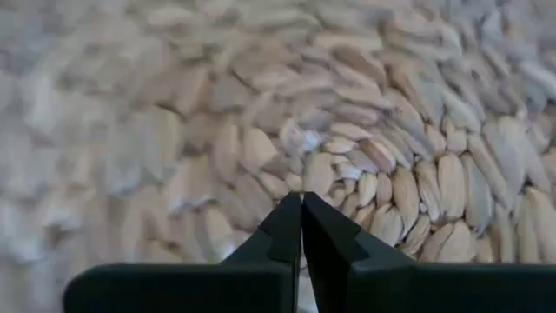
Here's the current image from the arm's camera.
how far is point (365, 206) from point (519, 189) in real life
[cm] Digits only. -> 7
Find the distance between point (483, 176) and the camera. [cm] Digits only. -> 12
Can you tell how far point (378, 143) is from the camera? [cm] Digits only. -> 12
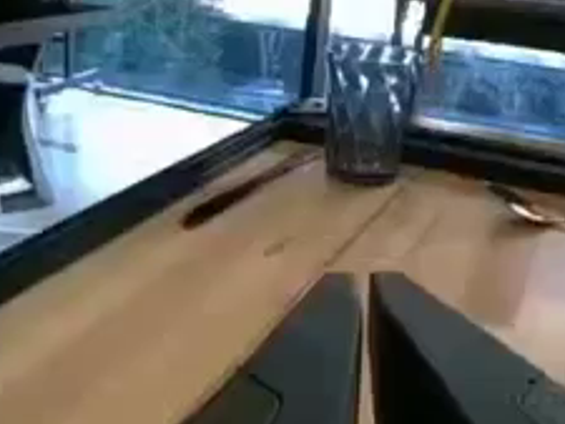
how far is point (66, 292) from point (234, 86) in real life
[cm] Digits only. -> 250
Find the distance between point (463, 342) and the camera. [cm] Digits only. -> 8
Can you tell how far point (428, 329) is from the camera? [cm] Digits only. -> 9
